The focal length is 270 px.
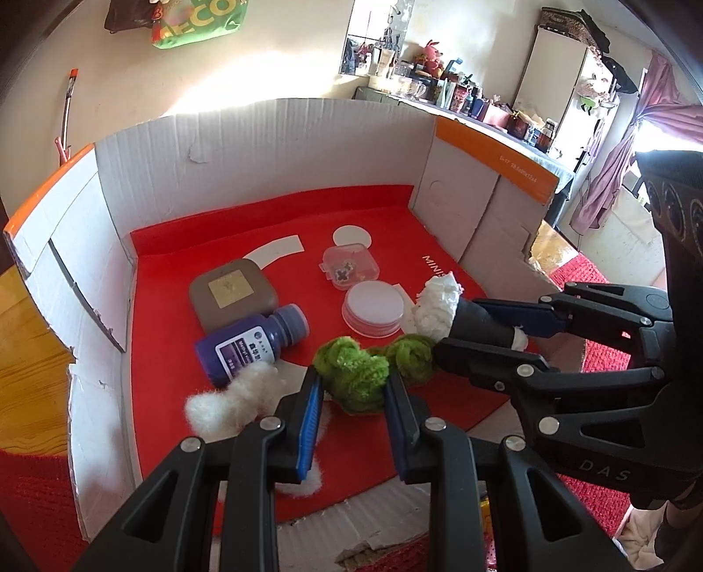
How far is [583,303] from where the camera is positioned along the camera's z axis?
0.337 ft

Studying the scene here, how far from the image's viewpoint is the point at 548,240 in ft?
1.084

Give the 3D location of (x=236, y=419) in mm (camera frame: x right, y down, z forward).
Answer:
(-50, 49, 102)

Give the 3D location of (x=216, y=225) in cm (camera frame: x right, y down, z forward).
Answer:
(-10.8, -6.4, 19.1)

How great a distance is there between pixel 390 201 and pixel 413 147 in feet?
0.201

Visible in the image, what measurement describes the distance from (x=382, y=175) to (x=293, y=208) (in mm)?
89

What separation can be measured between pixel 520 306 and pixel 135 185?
0.262m

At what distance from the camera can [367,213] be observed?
0.822ft

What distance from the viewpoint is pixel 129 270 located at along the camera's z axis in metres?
0.160

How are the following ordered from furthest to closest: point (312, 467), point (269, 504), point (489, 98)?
point (489, 98), point (312, 467), point (269, 504)

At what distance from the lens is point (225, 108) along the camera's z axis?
134 millimetres

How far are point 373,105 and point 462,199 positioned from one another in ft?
0.367

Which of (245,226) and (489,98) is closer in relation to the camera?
(245,226)

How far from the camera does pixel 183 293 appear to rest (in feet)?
0.532

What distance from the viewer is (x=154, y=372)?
0.405 feet

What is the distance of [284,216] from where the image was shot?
0.713 feet

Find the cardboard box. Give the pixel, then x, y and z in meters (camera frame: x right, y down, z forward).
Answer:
(264, 132), at (-0.064, -0.126, 0.161)

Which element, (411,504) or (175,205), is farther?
(175,205)
